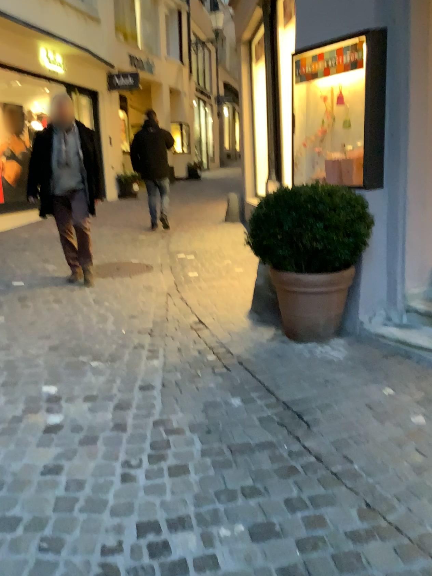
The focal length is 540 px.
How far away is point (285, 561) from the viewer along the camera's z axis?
1.70 metres

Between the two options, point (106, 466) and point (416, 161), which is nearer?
point (106, 466)

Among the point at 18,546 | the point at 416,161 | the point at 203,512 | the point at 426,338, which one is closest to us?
the point at 18,546

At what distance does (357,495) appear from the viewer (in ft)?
6.64

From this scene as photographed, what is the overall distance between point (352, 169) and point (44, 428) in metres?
2.52

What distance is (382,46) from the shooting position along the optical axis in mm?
3340

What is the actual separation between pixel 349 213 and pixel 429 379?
3.47 ft

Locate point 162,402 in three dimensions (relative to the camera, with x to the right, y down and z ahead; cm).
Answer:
(-27, 58, 278)

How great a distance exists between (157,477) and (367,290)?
210 cm

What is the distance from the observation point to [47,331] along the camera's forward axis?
387 centimetres

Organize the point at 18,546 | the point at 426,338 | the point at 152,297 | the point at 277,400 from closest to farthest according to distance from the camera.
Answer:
the point at 18,546
the point at 277,400
the point at 426,338
the point at 152,297

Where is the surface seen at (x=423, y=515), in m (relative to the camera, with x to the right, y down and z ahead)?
(0.72, 0.79, 1.92)

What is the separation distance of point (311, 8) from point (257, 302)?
2147 millimetres

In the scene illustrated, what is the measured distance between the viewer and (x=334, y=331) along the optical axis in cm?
360

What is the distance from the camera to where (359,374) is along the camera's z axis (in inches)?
120

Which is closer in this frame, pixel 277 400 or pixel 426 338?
pixel 277 400

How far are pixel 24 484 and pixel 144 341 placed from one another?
162cm

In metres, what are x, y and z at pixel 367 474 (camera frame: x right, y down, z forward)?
(0.59, 0.73, 2.15)

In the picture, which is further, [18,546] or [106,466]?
[106,466]

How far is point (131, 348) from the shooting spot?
11.6ft

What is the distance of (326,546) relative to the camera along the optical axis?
1.76 metres

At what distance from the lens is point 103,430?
2500 millimetres

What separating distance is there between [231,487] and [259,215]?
1719mm
